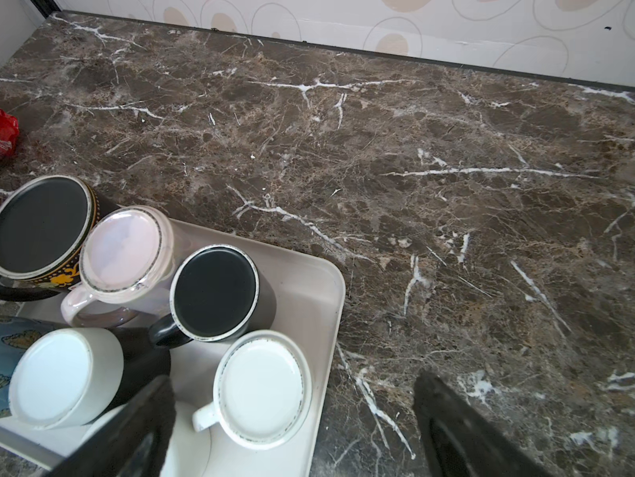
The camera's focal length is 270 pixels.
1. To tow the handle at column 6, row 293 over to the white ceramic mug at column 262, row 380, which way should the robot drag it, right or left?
right
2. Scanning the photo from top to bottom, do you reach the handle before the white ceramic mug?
yes
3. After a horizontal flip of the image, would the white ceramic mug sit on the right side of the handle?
no
